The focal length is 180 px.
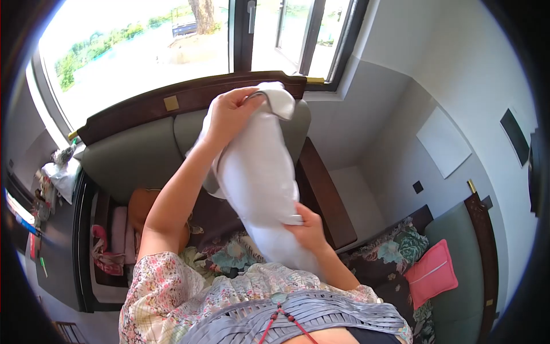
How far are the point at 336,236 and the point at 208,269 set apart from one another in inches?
25.61

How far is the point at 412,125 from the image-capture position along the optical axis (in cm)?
95.2

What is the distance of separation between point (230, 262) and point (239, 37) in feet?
3.376

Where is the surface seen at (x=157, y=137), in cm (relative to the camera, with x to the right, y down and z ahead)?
(-51.7, -15.4, 64.8)

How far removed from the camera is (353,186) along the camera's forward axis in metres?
1.412

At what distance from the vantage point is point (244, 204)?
36.9 cm

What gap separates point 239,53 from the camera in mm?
651

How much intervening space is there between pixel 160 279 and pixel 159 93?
73.9 centimetres

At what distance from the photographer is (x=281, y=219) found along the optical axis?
0.337m

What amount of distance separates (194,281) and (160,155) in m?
0.612

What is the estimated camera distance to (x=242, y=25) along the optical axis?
21.06 inches

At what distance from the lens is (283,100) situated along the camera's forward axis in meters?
0.331

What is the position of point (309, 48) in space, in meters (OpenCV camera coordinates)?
(0.198, -0.700, 0.800)

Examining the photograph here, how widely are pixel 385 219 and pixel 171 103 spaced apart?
5.665ft

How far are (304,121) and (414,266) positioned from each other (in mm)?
1168

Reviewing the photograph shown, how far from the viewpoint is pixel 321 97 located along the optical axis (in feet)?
3.315

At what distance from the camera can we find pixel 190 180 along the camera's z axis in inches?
10.79

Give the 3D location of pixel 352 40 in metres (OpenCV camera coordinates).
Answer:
(0.419, -0.709, 0.680)
